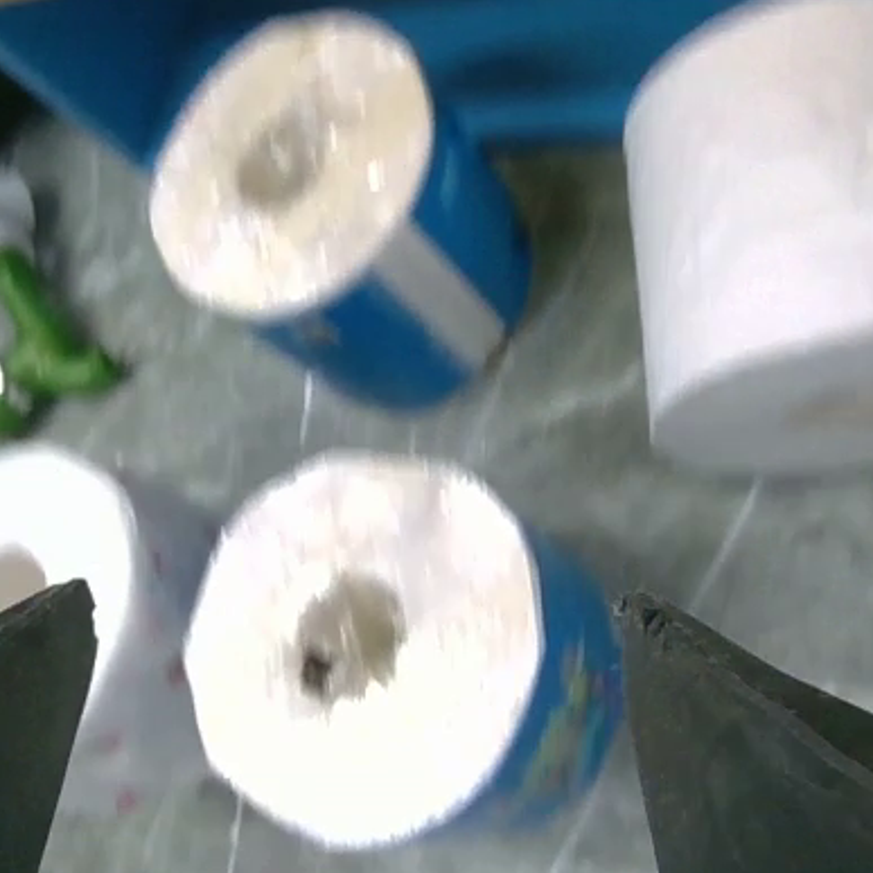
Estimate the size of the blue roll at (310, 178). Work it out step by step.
Physical size: about 14.6 cm
Edge pixels: (194, 91), (511, 329)
Size in pixels = sqrt((511 - 194)^2 + (329 - 91)^2) = 396 px
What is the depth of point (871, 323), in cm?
22.5
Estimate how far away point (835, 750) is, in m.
0.085
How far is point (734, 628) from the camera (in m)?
0.325
